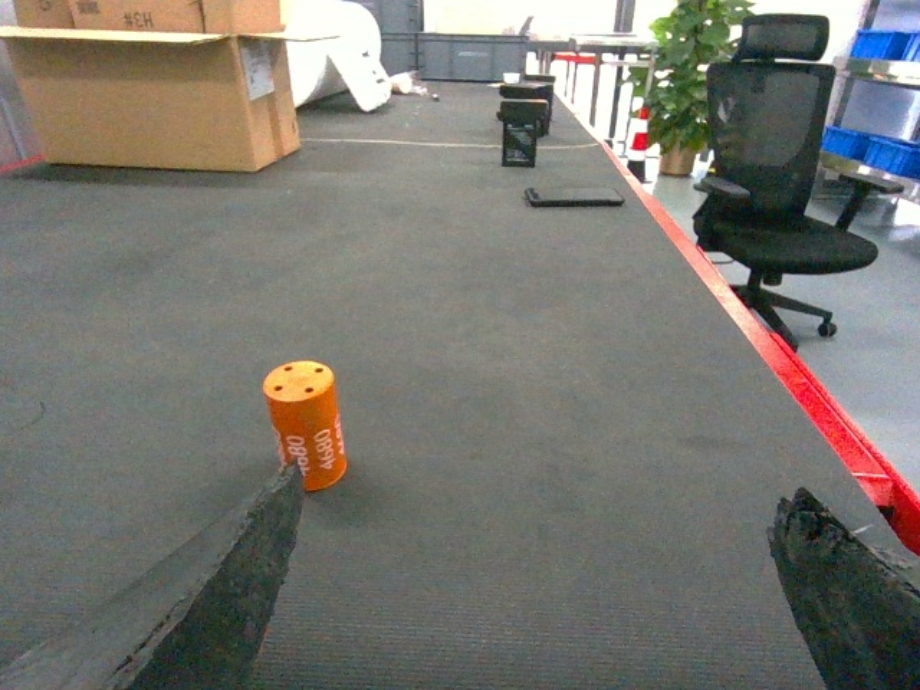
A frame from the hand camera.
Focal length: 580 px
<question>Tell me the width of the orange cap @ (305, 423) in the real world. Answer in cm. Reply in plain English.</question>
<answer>Roughly 4.0 centimeters.</answer>
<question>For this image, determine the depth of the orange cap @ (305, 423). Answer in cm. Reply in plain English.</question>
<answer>Approximately 37.0 centimeters.</answer>
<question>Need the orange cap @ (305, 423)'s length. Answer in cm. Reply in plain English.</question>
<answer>Maybe 9.1 centimeters.</answer>
